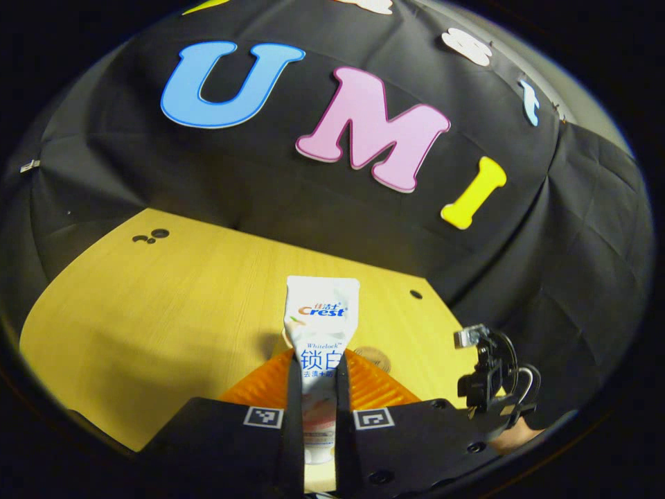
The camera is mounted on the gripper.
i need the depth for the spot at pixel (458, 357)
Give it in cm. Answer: 48.7
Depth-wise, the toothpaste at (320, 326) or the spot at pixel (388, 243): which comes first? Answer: toothpaste at (320, 326)
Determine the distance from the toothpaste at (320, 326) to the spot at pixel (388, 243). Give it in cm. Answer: 63.1
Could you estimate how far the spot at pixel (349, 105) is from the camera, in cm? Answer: 43.2
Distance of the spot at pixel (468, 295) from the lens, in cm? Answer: 89.7
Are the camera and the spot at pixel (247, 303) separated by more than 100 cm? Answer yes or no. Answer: No
